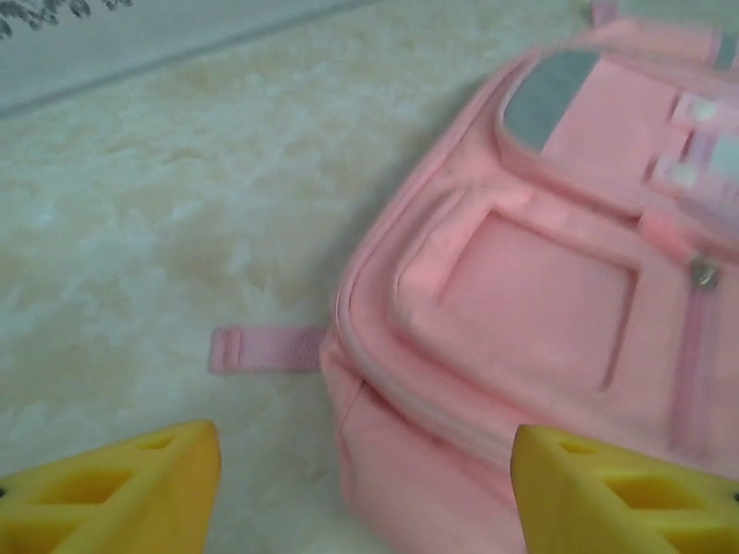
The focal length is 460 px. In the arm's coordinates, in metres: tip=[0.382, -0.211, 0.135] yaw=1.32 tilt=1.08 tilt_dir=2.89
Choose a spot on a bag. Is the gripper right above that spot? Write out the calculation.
Bag: pixel (545, 277)
Going straight down, the gripper lands at: (361, 513)
Gap right in the image ≈ 0.080 m
Gap up in the image ≈ 0.093 m
Image right, in the arm's axes = (cos(yaw), sin(yaw)) = (cos(1.32), sin(1.32)) = (0.248, 0.969)
Image up, in the arm's axes = (-sin(yaw), cos(yaw)) = (-0.969, 0.248)
Move = gap right · image right + gap up · image up = 0.080 · (0.248, 0.969) + 0.093 · (-0.969, 0.248) = (-0.070, 0.101) m
Target = tip + move = (0.382, -0.211) + (-0.070, 0.101) = (0.312, -0.110) m
Distance to move = √((-0.070)² + 0.101²) = 0.123 m
Lined up (within 0.02 m)? 0.123 ≥ 0.02, so no
